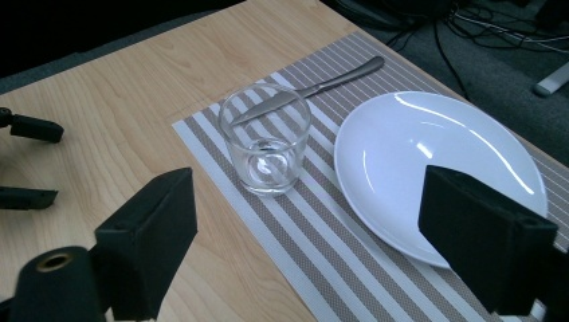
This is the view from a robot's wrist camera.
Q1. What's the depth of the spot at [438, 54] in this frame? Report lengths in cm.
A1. It's 144.6 cm away.

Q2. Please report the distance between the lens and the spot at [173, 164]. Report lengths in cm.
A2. The spot at [173, 164] sits about 30.5 cm away.

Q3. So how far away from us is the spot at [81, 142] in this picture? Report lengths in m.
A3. 0.319 m.

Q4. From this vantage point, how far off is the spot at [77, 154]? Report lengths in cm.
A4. Estimated at 31.0 cm.

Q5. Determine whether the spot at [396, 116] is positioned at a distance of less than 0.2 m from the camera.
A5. no

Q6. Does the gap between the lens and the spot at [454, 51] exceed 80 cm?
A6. yes

